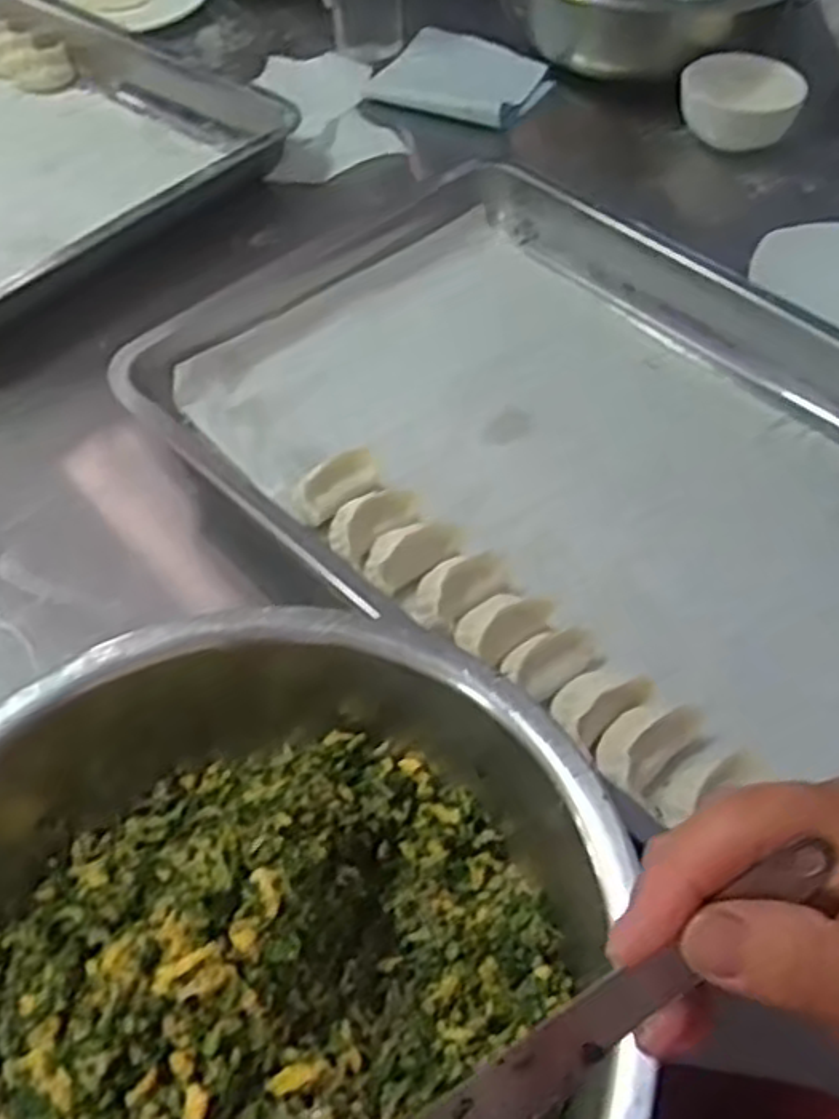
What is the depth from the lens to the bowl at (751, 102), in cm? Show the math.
Opposite edges: (679, 95), (808, 95)
Real size parallel to the image plane ~ 11.0 cm
Apparent size = 808 - 679 = 129 px
Focal length ~ 970 px
Depth = focal length * real size / apparent size = 970 * 11.0 / 129 = 82.7 cm
